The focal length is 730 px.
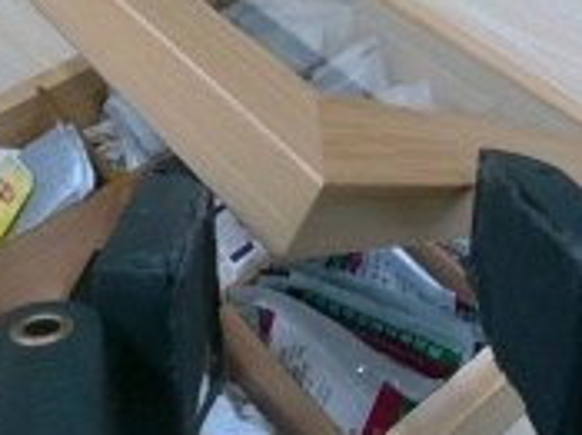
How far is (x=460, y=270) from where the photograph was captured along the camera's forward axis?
0.250 meters

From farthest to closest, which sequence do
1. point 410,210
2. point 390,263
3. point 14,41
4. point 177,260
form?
1. point 14,41
2. point 390,263
3. point 410,210
4. point 177,260

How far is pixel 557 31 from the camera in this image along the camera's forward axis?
17.12 inches

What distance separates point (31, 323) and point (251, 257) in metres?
0.186

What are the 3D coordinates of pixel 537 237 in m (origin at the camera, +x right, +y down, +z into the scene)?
(0.027, 0.002, 0.079)

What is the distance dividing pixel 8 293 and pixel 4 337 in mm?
231

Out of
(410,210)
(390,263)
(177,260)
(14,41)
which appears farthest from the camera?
(14,41)

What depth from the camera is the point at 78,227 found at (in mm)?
280

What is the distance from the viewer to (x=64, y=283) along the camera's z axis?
29.7cm

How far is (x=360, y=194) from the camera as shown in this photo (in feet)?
0.291

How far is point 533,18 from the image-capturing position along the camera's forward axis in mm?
443

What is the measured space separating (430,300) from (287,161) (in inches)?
6.64

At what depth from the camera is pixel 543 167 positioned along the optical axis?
0.307 ft

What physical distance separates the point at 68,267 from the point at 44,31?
227mm

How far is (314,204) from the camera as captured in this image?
8.4 centimetres

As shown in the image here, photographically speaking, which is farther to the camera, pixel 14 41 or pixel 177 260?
pixel 14 41

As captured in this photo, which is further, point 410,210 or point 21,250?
point 21,250

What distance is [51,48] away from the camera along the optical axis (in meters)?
0.446

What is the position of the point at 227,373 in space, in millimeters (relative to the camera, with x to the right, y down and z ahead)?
(-23, 55, 262)

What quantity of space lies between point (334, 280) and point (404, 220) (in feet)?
0.475

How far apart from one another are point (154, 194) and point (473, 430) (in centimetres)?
19.2

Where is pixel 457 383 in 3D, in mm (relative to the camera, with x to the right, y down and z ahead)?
(50, 50, 224)

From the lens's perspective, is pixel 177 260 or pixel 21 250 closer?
pixel 177 260
